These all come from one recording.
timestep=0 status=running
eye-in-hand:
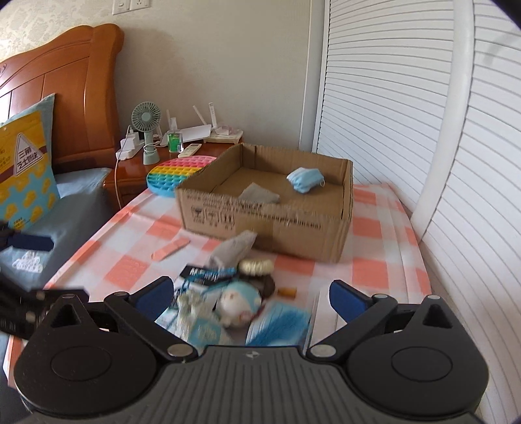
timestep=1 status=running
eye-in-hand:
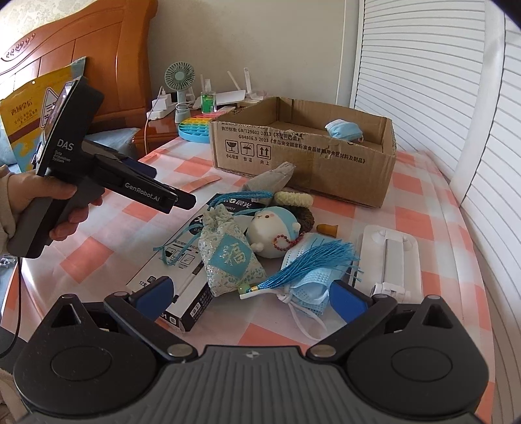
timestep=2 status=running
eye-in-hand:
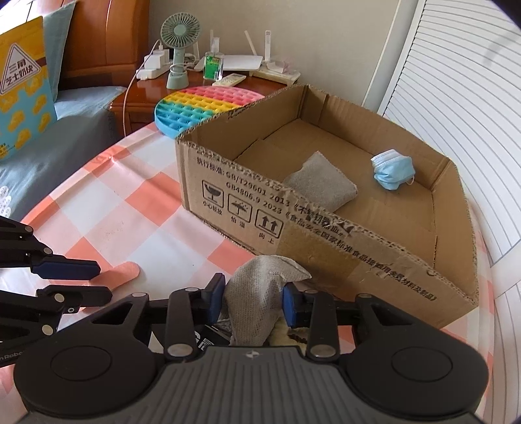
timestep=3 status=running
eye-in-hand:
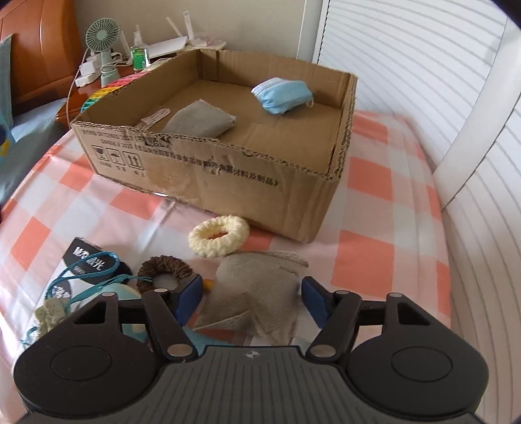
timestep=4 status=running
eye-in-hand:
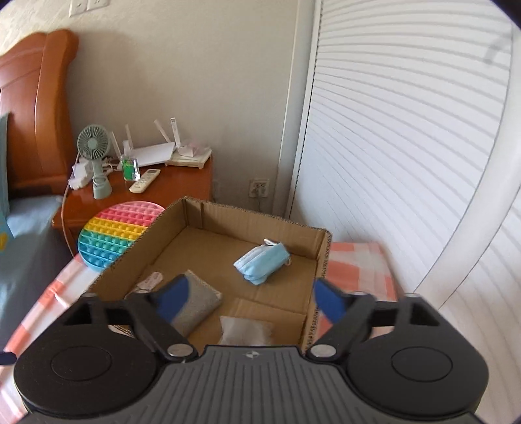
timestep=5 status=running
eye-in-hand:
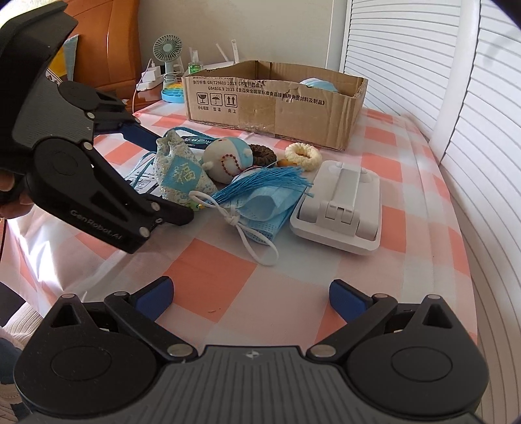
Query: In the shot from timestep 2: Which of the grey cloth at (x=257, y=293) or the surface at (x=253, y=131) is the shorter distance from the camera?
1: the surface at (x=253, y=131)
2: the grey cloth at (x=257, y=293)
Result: 2
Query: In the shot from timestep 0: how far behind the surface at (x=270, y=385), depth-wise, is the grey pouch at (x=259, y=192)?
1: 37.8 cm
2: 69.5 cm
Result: 1
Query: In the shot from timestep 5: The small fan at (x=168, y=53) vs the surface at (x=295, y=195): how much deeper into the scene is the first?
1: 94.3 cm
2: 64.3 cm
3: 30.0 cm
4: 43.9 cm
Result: 4
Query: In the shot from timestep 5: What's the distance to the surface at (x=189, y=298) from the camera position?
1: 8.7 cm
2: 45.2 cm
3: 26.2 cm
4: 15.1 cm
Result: 4
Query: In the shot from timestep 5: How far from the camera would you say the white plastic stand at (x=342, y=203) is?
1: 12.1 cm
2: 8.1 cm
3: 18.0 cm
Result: 3
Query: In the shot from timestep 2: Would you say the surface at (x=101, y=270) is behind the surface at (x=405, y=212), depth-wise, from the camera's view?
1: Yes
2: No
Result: 2
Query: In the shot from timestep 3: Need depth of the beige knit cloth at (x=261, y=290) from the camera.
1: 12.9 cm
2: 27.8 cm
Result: 1
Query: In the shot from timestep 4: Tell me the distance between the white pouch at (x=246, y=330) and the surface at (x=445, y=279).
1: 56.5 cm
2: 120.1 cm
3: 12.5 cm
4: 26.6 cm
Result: 4
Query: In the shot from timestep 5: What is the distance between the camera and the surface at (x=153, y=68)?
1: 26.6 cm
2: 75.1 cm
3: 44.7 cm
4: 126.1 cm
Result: 2
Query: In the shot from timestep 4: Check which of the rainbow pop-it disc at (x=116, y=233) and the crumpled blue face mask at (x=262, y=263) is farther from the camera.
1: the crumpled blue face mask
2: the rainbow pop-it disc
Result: 2
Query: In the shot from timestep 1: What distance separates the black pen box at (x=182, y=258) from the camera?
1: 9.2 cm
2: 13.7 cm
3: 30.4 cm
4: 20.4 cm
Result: 4
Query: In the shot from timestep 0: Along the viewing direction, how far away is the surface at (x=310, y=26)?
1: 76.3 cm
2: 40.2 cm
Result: 1
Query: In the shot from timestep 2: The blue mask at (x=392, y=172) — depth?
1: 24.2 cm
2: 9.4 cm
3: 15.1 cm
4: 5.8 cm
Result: 1
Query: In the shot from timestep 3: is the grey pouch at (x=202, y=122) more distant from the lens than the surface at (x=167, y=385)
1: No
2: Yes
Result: 2
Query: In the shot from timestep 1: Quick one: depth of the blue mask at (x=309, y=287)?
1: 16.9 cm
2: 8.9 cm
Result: 1
